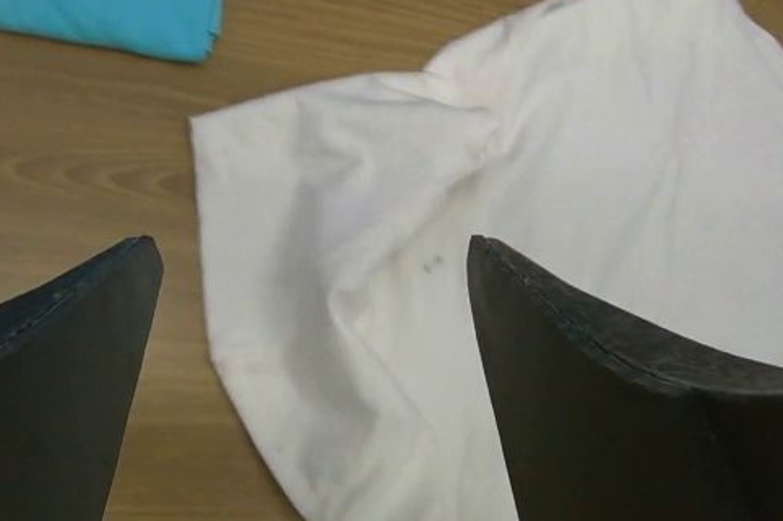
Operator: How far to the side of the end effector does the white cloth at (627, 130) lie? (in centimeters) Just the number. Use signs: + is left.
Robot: -23.1
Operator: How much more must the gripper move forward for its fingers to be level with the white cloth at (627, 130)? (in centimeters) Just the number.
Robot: 25.4
